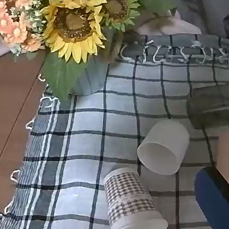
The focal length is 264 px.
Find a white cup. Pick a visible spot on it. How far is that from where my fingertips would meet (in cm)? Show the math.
Where the fingertips would meet: pixel (86, 162), depth ~ 13.1 cm
White cup: pixel (163, 148), depth ~ 34.7 cm
Forward = object depth - fingertip depth = 34.7 - 13.1 = 21.6 cm
Right of the fingertips ~ 10.6 cm
Down from the fingertips ~ 4.0 cm
Total distance = sqrt(forward**2 + right**2 + down**2) = sqrt(21.6**2 + 10.6**2 + 4.0**2) = 24.4 cm
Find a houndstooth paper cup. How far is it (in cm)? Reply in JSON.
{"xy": [133, 208], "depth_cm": 28.3}
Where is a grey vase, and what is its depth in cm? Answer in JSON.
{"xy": [92, 77], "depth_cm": 49.7}
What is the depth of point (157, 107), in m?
0.48
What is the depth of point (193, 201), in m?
0.34
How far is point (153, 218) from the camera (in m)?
0.27
